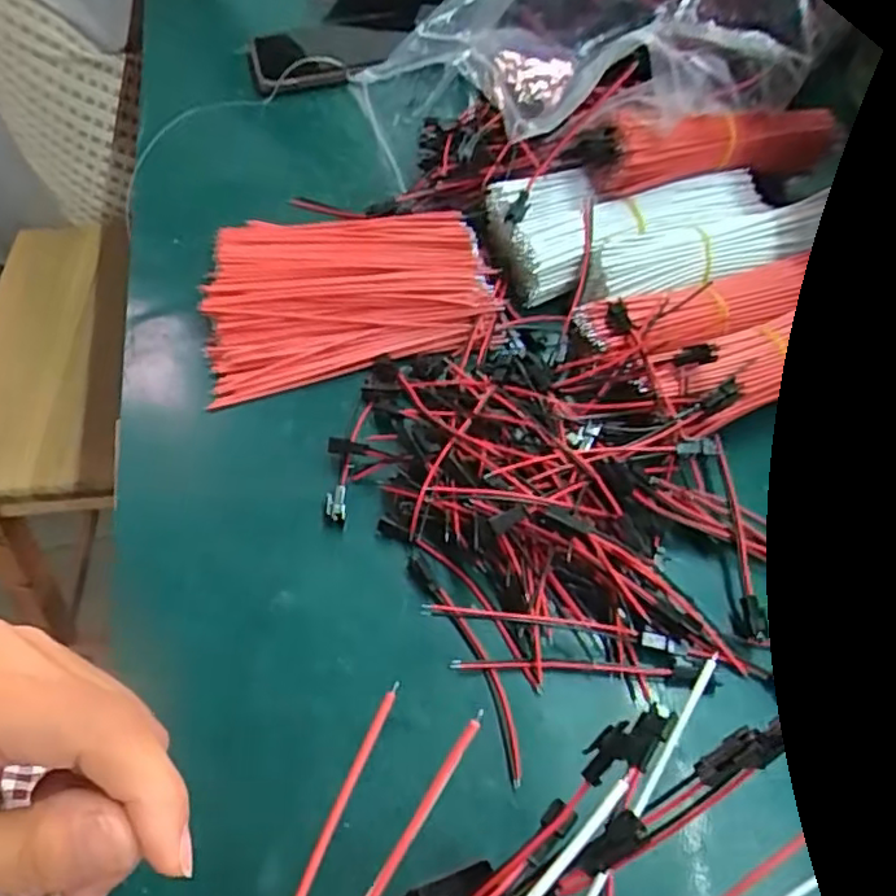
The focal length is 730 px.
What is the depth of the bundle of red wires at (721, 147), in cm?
38.9
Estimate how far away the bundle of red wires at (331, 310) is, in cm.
40.2
